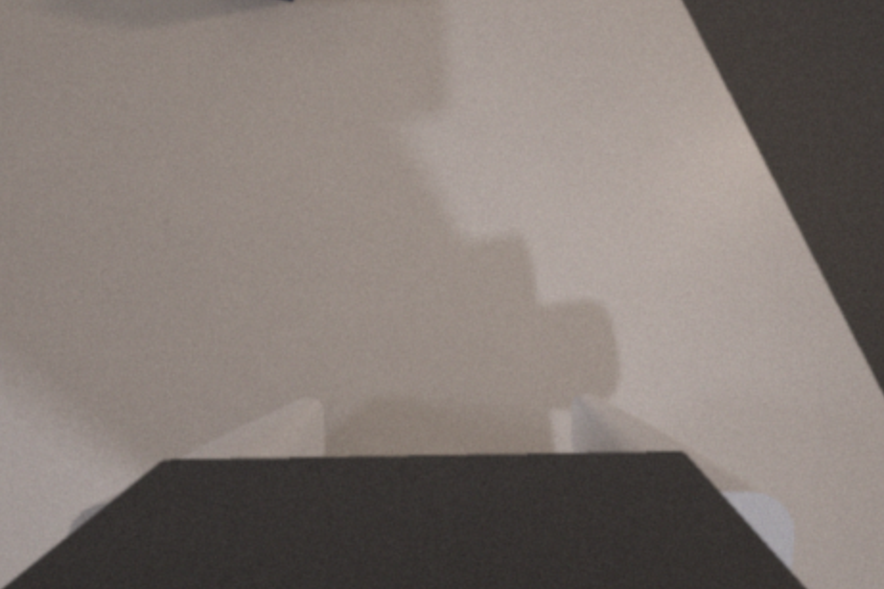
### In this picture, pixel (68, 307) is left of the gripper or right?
left

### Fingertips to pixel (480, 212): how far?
8.5 centimeters

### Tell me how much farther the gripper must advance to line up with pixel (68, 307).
0.7 centimeters

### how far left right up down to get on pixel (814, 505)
right: 12.2 centimeters and down: 4.2 centimeters

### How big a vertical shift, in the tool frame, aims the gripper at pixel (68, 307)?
up: 3.1 centimeters

